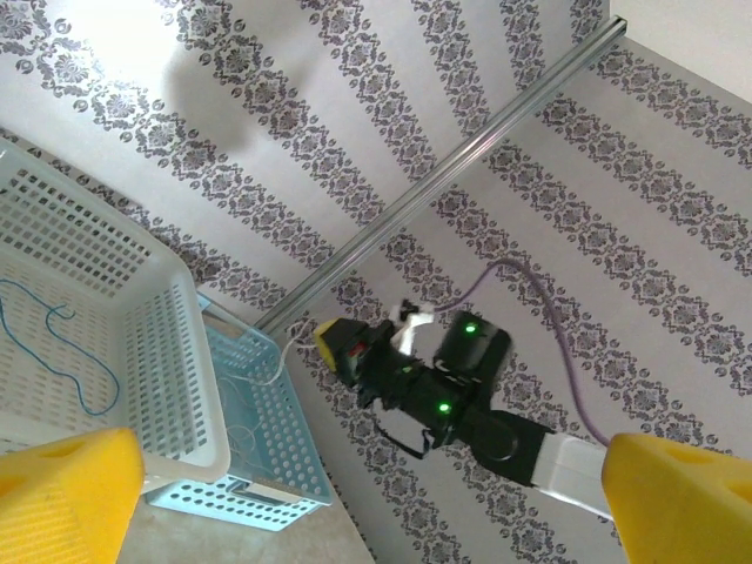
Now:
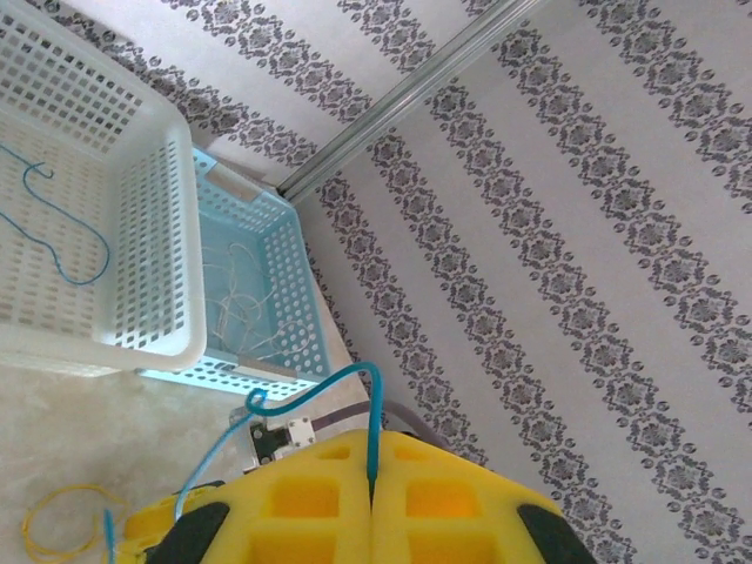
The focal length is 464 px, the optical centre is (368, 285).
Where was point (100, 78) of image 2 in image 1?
[118, 233]
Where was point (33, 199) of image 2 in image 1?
[53, 337]
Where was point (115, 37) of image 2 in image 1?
[128, 202]
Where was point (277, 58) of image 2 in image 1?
[259, 216]
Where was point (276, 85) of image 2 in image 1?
[256, 238]
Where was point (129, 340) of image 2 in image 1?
hidden
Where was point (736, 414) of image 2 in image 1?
hidden
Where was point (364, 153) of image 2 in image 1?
[329, 294]
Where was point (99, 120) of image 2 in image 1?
[110, 269]
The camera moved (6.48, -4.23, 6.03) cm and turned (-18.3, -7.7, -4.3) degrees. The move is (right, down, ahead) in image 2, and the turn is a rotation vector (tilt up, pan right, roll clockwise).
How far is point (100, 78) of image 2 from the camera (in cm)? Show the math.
Same point in image 1: (118, 233)
Lens distortion: small
With the camera's turn undone = (118, 233) rotated by (18.3, 7.7, 4.3) degrees = (185, 63)
Disparity in x = 185 − 100 = 85 px
Pixels from centre = 185 − 368 = -183 px
Depth = (focal length × move right − pixels from centre × move ahead) / disparity = (464 × 6.48 − (-183) × 6.03) / 85 = (3006.72 − (-1103.49)) / 85 = 4110.21 / 85 = 48.4 cm
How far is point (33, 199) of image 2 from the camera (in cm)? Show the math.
Same point in image 1: (53, 337)
Lens distortion: small
With the camera's turn undone = (53, 337) rotated by (18.3, 7.7, 4.3) degrees = (134, 168)
Disparity in x = 134 − 33 = 101 px
Pixels from centre = 134 − 368 = -234 px
Depth = (focal length × move right − pixels from centre × move ahead) / disparity = (464 × 6.48 − (-234) × 6.03) / 101 = (3006.72 − (-1411.02)) / 101 = 4417.74 / 101 = 43.7 cm
